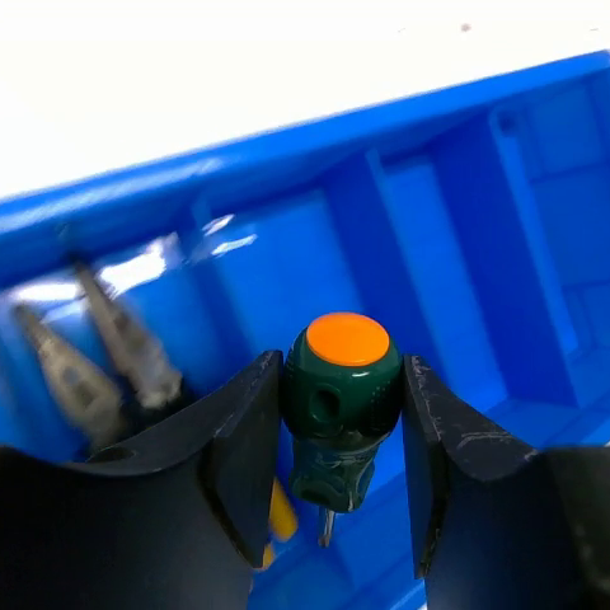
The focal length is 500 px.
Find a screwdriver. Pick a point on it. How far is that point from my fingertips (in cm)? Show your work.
Where the fingertips would meet: at (342, 366), depth ≈ 14.9 cm
Screwdriver: at (339, 388), depth ≈ 12.1 cm
Forward = object depth - fingertip depth = 12.1 - 14.9 = -2.8 cm
Right of the fingertips ≈ 0.0 cm
Down from the fingertips ≈ 0.2 cm
Straight-line distance = √(forward² + right² + down²) = √((-2.8)² + 0.0² + 0.2²) = 2.8 cm
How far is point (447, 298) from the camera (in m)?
0.319
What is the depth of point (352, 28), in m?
0.293
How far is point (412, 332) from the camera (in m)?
0.257
